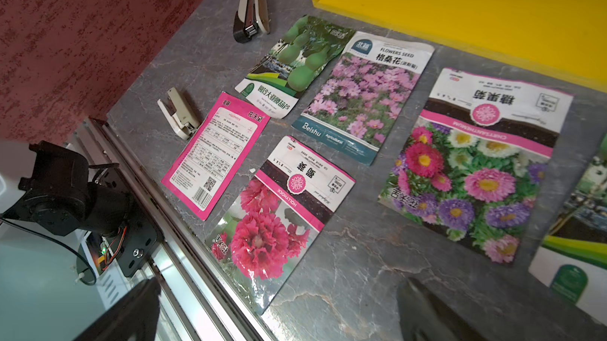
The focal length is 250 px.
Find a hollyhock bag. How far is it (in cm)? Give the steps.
Position in the image: (272, 223)
Opposite edges: (231, 280), (319, 156)
Size in the image = sqrt((319 - 231)^2 + (280 - 156)^2) = 152 px
True size: about 17.6 cm
Distance = focal length * true size / size in the image = 250 * 17.6 / 152 = 28.9 cm
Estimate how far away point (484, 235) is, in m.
0.222
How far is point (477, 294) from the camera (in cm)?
21.1
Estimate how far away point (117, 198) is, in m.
0.378
